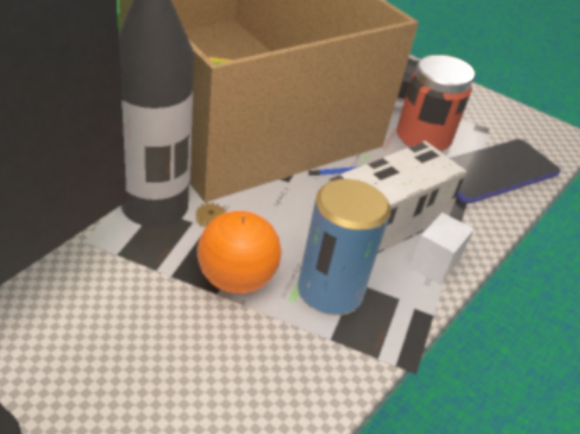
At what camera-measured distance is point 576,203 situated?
79.20 inches

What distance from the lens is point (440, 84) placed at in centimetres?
79.3

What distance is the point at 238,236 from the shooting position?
596 mm

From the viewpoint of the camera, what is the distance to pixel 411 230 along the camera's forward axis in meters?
0.72

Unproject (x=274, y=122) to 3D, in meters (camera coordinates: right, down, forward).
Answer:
(-0.017, -0.103, 0.715)

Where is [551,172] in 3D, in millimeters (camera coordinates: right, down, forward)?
(323, -55, 848)

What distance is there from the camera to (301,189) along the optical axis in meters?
0.77

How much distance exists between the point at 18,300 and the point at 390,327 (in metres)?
0.35

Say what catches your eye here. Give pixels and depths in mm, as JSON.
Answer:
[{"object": "phone", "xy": [502, 169], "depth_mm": 840}, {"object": "block", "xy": [440, 247], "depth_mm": 662}, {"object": "jar", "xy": [435, 102], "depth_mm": 806}, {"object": "can", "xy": [343, 246], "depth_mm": 570}]

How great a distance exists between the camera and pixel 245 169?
0.74 metres

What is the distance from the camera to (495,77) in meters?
2.53

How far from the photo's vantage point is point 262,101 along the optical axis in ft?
2.25
